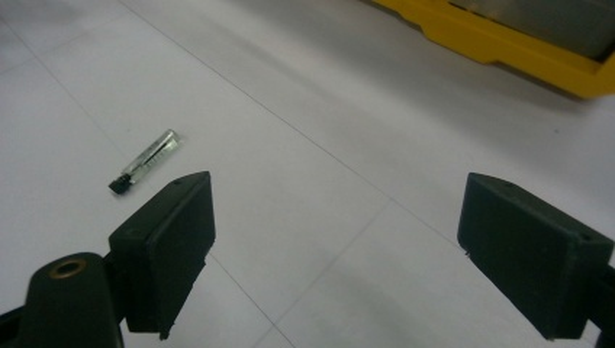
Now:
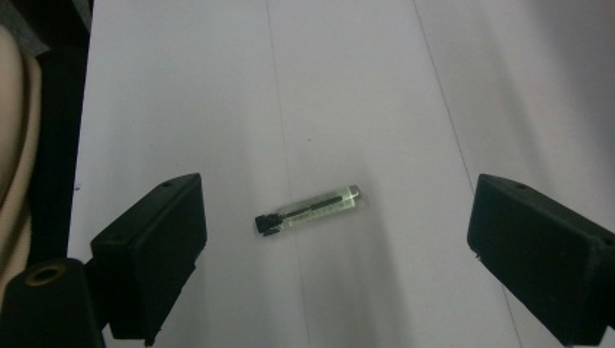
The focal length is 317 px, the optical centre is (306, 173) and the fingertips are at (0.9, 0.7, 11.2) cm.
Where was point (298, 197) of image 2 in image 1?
[132, 155]
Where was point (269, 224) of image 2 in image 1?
[120, 184]
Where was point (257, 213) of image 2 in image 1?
[109, 181]
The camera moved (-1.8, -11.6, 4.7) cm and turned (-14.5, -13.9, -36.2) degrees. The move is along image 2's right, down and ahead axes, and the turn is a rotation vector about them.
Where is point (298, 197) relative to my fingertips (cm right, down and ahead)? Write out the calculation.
Same point in image 1: (132, 155)
Lens distortion: small
Corrected for the turn = (132, 155) rotated by (14.5, 13.9, 36.2) degrees = (275, 4)
Parallax in y = 4 - 197 = -193 px
Pixels from centre = 4 - 173 = -169 px
Depth = (focal length × move down - pixels from centre × move ahead) / parallax = (317 × (-11.6) - (-169) × 4.7) / (-193) = (-3677.2 - (-794.3)) / (-193) = -2882.9 / (-193) = 14.9 cm
Right of the camera = (x - centre x) × depth / focal length = (298 - 306) × 14.9 / 317 = -0.4 cm
Down from the camera = (y - centre y) × depth / focal length = (197 - 173) × 14.9 / 317 = 1.1 cm
Offset = (right, down, depth) - fingertips = (-0.4, 1.1, 14.9) - (0.9, 0.7, 11.2) = (-1.3, 0.4, 3.7) cm
Would closing now pinch that exact spot? no
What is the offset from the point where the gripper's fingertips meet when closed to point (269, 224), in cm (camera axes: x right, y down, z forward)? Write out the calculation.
Same point in image 1: (120, 184)
Lens distortion: small
Corrected for the turn = (120, 184) rotated by (14.5, 13.9, 36.2) degrees = (251, 24)
Parallax in y = 24 - 224 = -200 px
Pixels from centre = 24 - 173 = -149 px
Depth = (focal length × move down - pixels from centre × move ahead) / parallax = (317 × (-11.6) - (-149) × 4.7) / (-200) = (-3677.2 - (-700.3)) / (-200) = -2976.9 / (-200) = 14.9 cm
Right of the camera = (x - centre x) × depth / focal length = (269 - 306) × 14.9 / 317 = -1.7 cm
Down from the camera = (y - centre y) × depth / focal length = (224 - 173) × 14.9 / 317 = 2.4 cm
Offset = (right, down, depth) - fingertips = (-1.7, 2.4, 14.9) - (0.9, 0.7, 11.2) = (-2.6, 1.7, 3.7) cm
Would closing now pinch that exact spot? no
